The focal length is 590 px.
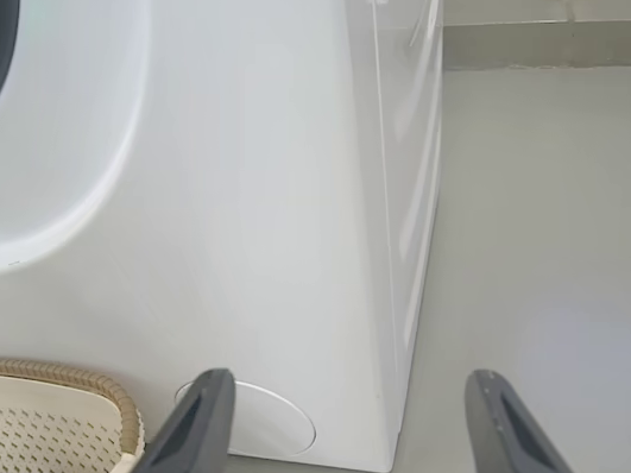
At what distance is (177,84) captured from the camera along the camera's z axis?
0.787 feet

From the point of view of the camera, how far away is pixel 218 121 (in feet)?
0.81

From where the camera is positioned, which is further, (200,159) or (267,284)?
(267,284)

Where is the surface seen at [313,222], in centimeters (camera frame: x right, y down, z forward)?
(-0.1, -0.6, 27.0)

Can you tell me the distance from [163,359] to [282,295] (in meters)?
0.12

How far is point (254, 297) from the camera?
31.7 centimetres

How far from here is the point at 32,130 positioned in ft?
0.97

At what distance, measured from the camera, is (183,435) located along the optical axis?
0.08m

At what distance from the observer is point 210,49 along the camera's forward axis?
22.5cm

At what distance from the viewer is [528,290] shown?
57.5 cm

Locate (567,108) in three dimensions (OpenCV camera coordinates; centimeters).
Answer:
(35.0, -17.6, 82.9)

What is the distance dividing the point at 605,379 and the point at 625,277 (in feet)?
0.44

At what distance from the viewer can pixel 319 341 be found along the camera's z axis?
32.8 cm

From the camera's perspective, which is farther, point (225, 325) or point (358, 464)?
point (358, 464)

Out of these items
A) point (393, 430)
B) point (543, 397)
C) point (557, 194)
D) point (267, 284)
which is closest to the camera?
point (267, 284)

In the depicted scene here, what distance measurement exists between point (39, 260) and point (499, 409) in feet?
1.01

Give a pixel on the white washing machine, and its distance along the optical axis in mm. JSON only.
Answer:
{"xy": [238, 163], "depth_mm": 258}

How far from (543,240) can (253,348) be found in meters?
0.40
